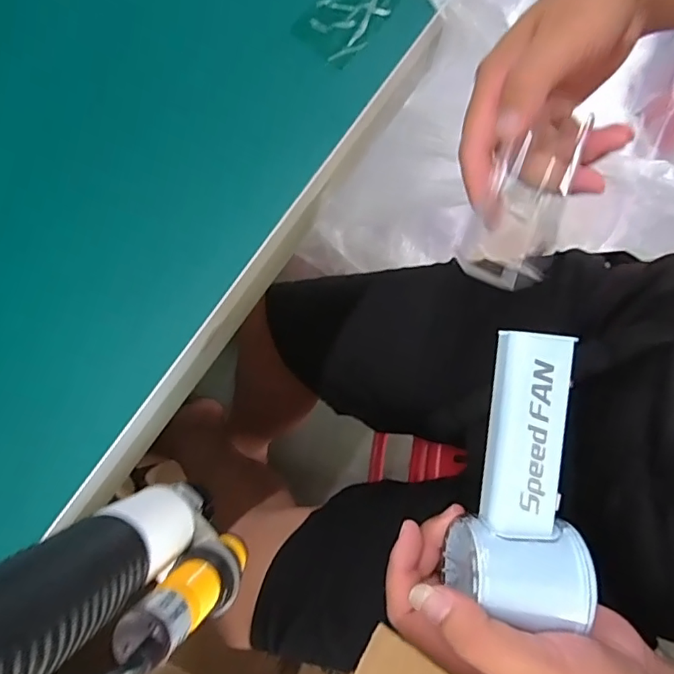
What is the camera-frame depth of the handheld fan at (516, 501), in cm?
26.0
